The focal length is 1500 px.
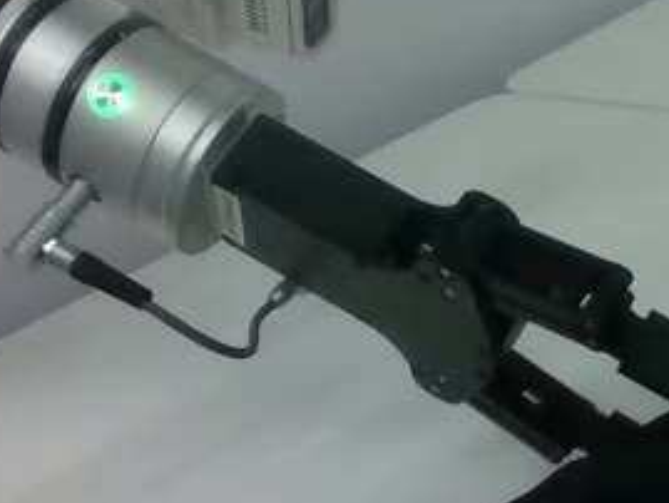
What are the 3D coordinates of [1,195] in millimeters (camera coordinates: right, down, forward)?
(-190, -33, 893)

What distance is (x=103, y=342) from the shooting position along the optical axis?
0.789m

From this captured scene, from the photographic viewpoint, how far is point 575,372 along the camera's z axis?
0.554 m

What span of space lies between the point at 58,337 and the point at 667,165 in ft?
1.096

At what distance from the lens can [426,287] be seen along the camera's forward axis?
42.8 centimetres

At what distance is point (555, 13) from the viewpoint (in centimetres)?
100.7

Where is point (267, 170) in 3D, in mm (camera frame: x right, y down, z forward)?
(-20, -24, 445)

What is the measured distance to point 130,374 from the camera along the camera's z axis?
0.728 m

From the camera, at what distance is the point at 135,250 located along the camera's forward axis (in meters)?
0.928

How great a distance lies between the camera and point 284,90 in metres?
0.945

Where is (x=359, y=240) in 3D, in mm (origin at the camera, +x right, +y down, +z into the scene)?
(7, -3, 427)

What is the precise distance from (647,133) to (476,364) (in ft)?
1.180

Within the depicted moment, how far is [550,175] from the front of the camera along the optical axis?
76.8 centimetres

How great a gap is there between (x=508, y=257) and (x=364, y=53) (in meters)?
0.559

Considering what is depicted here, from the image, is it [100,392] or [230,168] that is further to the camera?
[100,392]

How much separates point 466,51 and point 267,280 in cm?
28.1

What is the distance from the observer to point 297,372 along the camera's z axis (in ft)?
2.148

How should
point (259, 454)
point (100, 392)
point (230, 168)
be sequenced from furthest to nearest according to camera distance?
point (100, 392), point (259, 454), point (230, 168)

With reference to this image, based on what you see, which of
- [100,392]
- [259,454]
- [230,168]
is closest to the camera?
[230,168]

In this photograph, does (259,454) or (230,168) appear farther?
(259,454)

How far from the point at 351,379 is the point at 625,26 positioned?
45.6cm

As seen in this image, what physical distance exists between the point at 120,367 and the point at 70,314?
117mm
